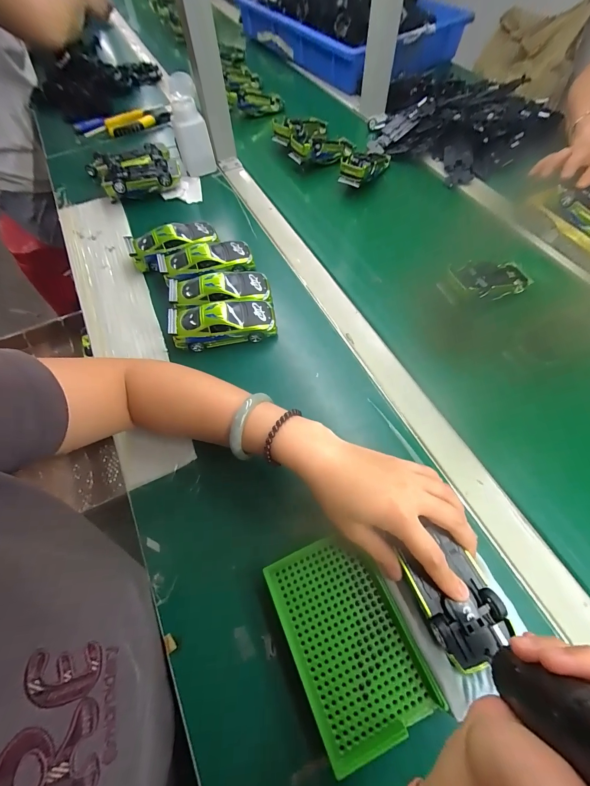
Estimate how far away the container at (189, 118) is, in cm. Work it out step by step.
Endpoints: (174, 72), (202, 177)
Physical size ≈ 19.2 cm
Apparent size = √((202 - 174)² + (177 - 72)²) = 109 px
Focal length ≈ 310 px
Depth = focal length · physical size / apparent size = 310 · 19.2 / 109 = 54.6 cm
